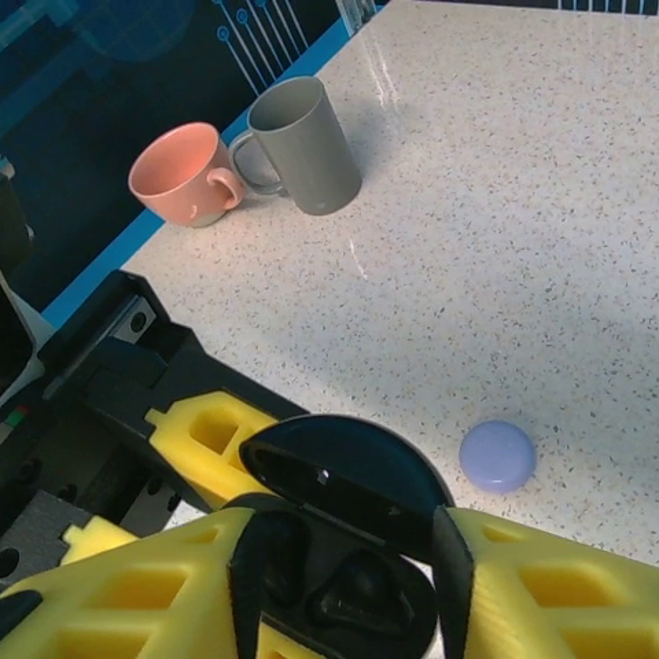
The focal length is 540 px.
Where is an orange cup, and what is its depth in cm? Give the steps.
Pixel: (195, 192)
Endpoints: (142, 201), (228, 158)
Size in pixels = √((228 − 142)² + (201 − 158)²) = 96 px
True size ≈ 10.4 cm
Depth = focal length × true size / size in pixels = 540 × 10.4 / 96 = 58.5 cm
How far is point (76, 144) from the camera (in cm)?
64.1
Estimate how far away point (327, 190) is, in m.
0.546
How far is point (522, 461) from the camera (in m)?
0.346
